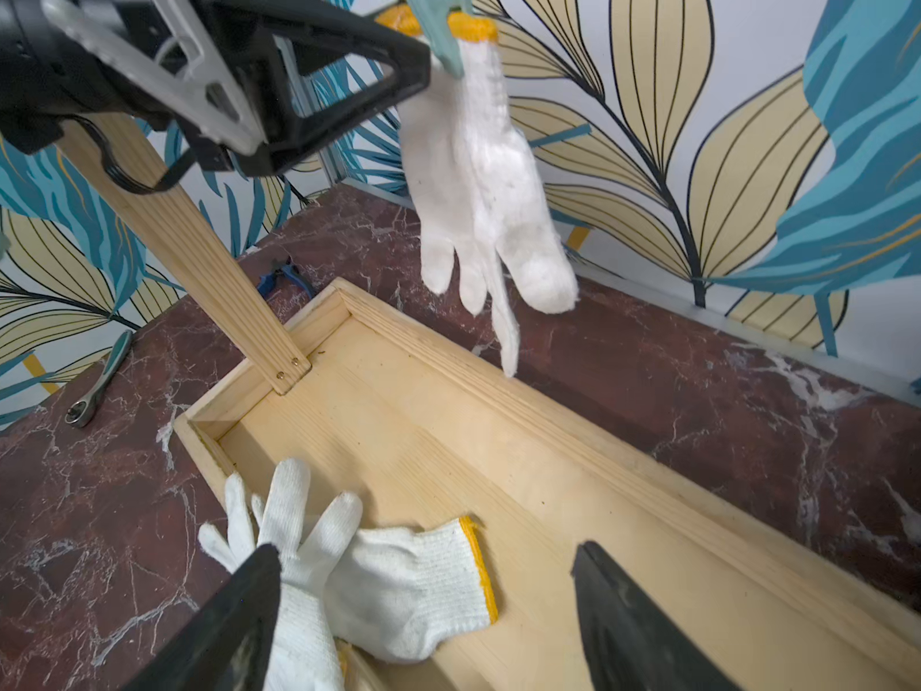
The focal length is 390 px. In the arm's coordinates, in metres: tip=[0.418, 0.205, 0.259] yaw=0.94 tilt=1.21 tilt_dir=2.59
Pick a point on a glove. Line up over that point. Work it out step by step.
Glove: pixel (408, 592)
Going straight down, the gripper lands at: (487, 664)
Gap right in the picture: about -0.054 m
Gap up in the picture: about 0.038 m
Picture right, in the arm's axes = (cos(yaw), sin(yaw)) = (cos(0.94), sin(0.94)) = (0.590, 0.808)
Picture up, in the arm's axes = (-sin(yaw), cos(yaw)) = (-0.808, 0.590)
Move = gap right * picture right + gap up * picture up = -0.054 * (0.590, 0.808) + 0.038 * (-0.808, 0.590) = (-0.063, -0.021) m
Target = tip + move = (0.418, 0.205) + (-0.063, -0.021) = (0.355, 0.184) m
Distance to move = sqrt((-0.063)^2 + (-0.021)^2) = 0.066 m
Lined up before the move (within 0.02 m)? 0.066 >= 0.02, so no
